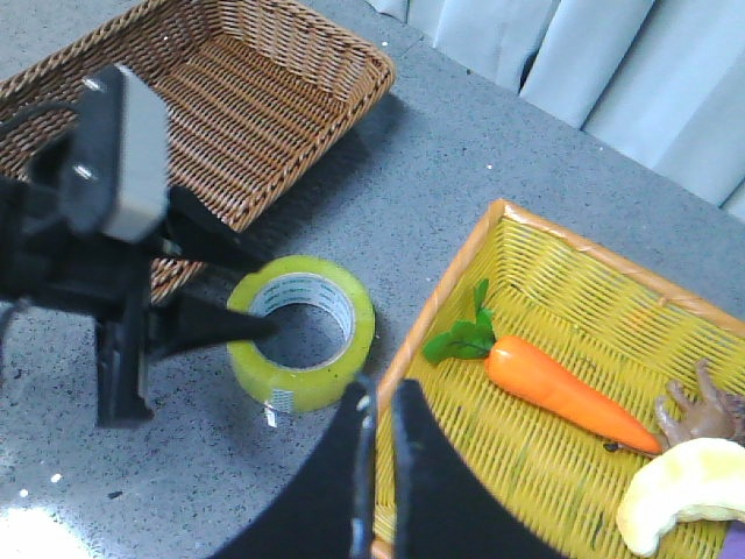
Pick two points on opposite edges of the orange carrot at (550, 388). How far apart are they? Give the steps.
Real size ≈ 13.4 cm
Edge pixels: (491, 349), (645, 452)
Size in pixels = sqrt((645 - 491)^2 + (452 - 349)^2) = 185 px
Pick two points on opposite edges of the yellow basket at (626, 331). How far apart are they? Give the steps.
Real size ≈ 20.2 cm
Edge pixels: (399, 349), (630, 478)
Size in pixels = sqrt((630 - 399)^2 + (478 - 349)^2) = 265 px
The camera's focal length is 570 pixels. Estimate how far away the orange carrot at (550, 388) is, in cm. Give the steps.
Depth = focal length * real size / size in pixels = 570 * 13.4 / 185 = 41.3 cm
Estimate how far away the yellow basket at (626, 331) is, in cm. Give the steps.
Depth = focal length * real size / size in pixels = 570 * 20.2 / 265 = 43.4 cm
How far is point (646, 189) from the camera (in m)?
0.592
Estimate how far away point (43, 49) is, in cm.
58.5
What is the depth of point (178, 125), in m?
0.541
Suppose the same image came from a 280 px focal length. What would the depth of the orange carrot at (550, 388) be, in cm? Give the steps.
Depth = focal length * real size / size in pixels = 280 * 13.4 / 185 = 20.3 cm
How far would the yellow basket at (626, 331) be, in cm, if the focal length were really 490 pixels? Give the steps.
Depth = focal length * real size / size in pixels = 490 * 20.2 / 265 = 37.4 cm
